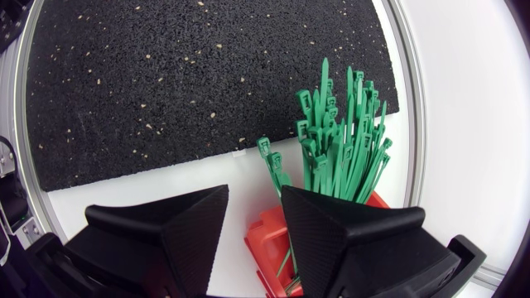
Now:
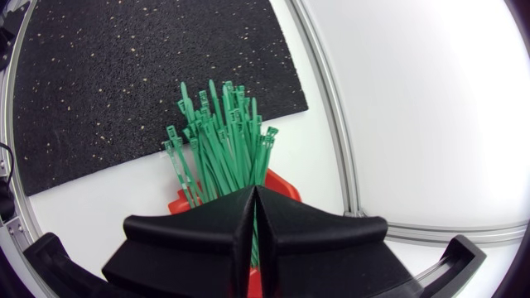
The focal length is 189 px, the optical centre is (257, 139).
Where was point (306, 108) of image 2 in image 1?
[397, 109]
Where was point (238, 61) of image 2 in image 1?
[339, 41]
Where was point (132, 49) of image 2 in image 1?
[200, 2]
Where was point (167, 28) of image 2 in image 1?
out of view
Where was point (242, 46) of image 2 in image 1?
[342, 23]
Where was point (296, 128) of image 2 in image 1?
hidden
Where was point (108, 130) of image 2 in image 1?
[159, 116]
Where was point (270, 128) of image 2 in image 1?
[386, 142]
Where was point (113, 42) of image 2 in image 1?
out of view
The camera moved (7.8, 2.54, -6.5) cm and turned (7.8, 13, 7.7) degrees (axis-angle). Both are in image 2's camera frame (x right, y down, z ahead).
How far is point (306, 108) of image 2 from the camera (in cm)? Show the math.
In image 1: (397, 109)
Lens distortion: too large to triangulate
Estimated depth ≈ 40.2 cm
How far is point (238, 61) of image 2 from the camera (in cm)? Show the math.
In image 1: (339, 41)
Lens distortion: too large to triangulate
Estimated depth ≈ 32.3 cm
